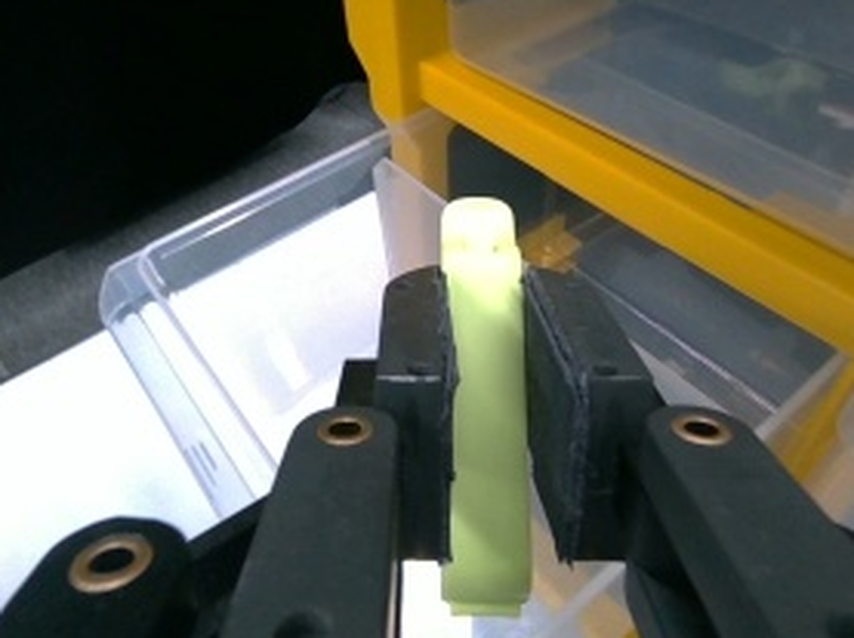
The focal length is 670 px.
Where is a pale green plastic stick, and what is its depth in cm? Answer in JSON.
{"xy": [488, 568], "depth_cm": 8.8}
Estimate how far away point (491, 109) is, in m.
0.16
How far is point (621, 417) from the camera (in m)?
0.07
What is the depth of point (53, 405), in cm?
37.1
